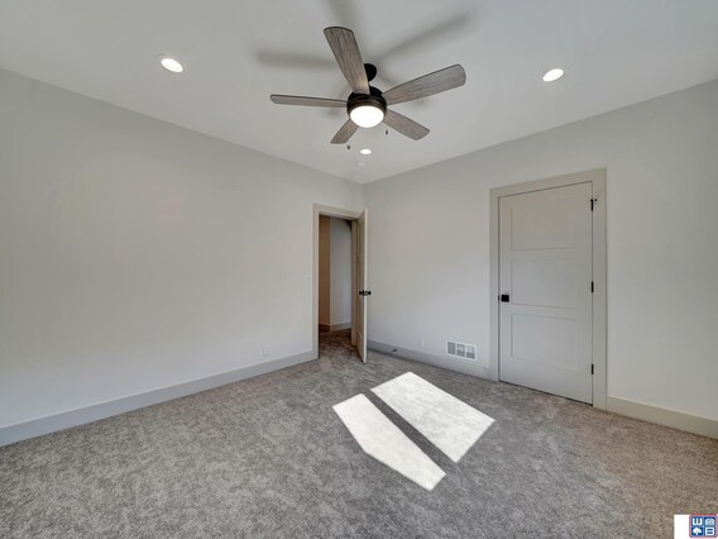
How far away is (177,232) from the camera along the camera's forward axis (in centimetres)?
299

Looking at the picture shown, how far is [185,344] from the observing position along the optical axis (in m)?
3.03

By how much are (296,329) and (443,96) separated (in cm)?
314

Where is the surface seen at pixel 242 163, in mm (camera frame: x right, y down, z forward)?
(-1364, -1236, 3457)

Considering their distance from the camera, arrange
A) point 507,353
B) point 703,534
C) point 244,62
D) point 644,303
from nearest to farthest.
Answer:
point 703,534, point 244,62, point 644,303, point 507,353

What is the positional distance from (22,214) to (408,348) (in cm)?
414

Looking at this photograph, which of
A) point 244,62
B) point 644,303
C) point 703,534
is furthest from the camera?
point 644,303

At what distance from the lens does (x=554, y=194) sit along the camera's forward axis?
2.97 m

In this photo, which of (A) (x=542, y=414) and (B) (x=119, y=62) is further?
(A) (x=542, y=414)

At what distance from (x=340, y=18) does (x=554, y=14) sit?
4.00ft

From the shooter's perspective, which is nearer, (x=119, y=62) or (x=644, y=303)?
(x=119, y=62)

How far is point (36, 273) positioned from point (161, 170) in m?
1.30

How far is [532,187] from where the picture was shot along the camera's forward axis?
3.10 meters

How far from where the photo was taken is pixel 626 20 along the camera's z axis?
1.68 m

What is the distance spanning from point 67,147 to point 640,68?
4452 millimetres

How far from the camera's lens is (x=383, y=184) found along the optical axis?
4601mm

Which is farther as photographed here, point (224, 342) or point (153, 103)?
point (224, 342)

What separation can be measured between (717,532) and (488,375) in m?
1.99

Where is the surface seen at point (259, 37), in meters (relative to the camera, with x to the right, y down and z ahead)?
(-0.62, -1.45, 1.84)

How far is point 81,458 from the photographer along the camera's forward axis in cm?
203

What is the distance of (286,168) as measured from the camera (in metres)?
3.87

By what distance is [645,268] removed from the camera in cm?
247

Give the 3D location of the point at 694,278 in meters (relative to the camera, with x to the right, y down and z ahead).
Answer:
(2.65, 0.08, 2.27)
